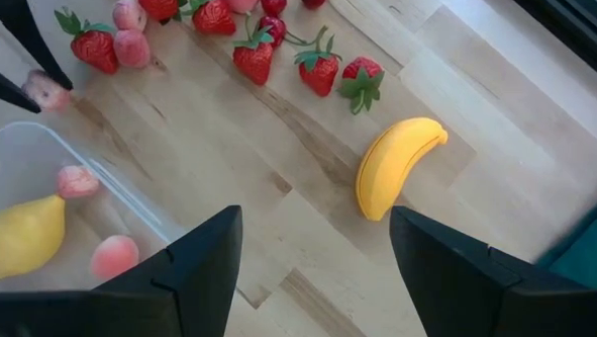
1. Find out if the yellow banana at (392, 165) is farther than 4 in from the camera
Yes
2. how far away is the yellow lemon-like fruit at (18, 237) from the camera in this shot
Use inches. Roughly is fine.
8 in
3. From the camera, how far is the spot at pixel (230, 129) (inches)? Roughly is fine.
11 in
